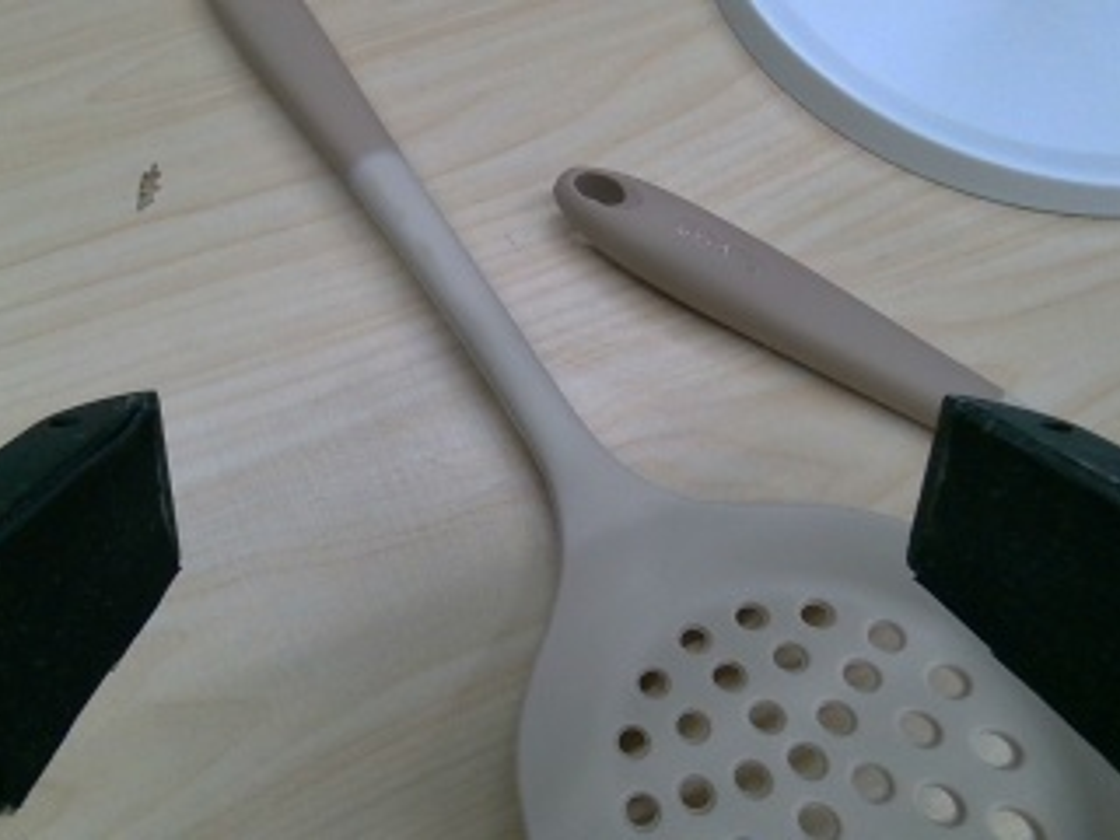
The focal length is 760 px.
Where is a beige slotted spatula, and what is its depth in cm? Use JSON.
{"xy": [771, 701], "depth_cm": 14.6}
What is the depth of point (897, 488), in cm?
18.0
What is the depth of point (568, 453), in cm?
17.1
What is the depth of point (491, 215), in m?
0.21
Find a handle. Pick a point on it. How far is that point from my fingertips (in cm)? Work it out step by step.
Where the fingertips would meet: at (557, 433), depth ≈ 11.2 cm
Handle: at (719, 271), depth ≈ 18.5 cm
Ahead = object depth - fingertip depth = 18.5 - 11.2 = 7.3 cm
Right of the fingertips ≈ 4.6 cm
Down from the fingertips ≈ -3.8 cm
Total distance = sqrt(ahead^2 + right^2 + down^2) = sqrt(7.3^2 + 4.6^2 + (-3.8)^2) = 9.4 cm
